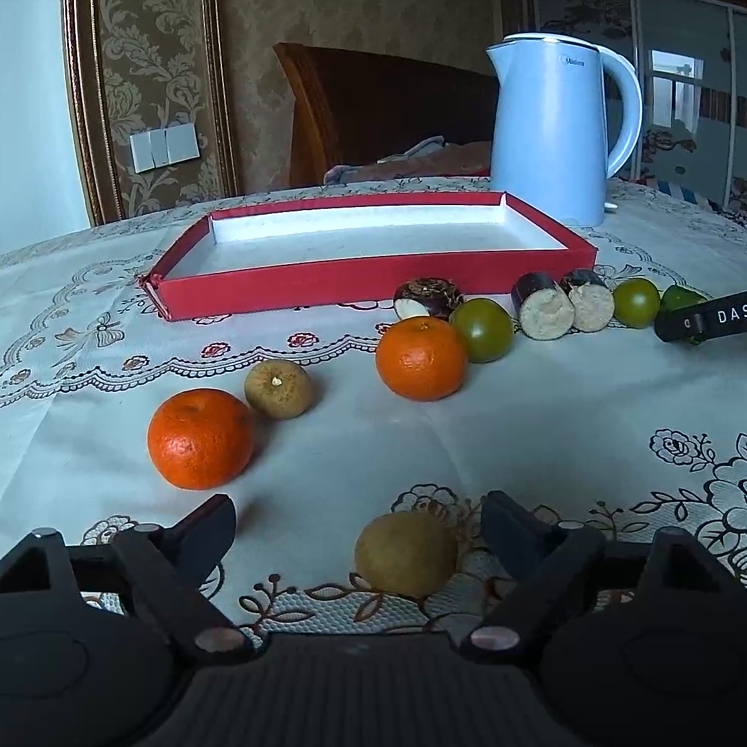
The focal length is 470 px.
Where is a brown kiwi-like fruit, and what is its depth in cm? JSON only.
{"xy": [406, 554], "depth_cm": 13.1}
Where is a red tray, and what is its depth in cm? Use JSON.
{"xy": [364, 285], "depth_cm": 30.7}
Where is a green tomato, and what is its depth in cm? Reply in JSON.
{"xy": [483, 329], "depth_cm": 23.6}
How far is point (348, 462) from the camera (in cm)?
19.1
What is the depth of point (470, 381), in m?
0.234
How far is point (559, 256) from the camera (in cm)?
30.4
